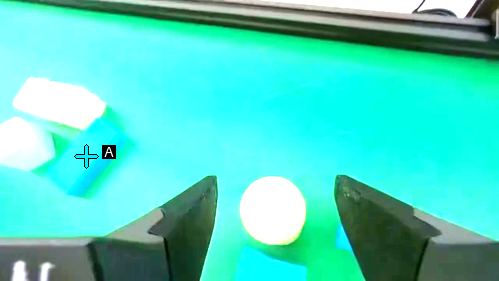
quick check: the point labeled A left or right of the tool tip left
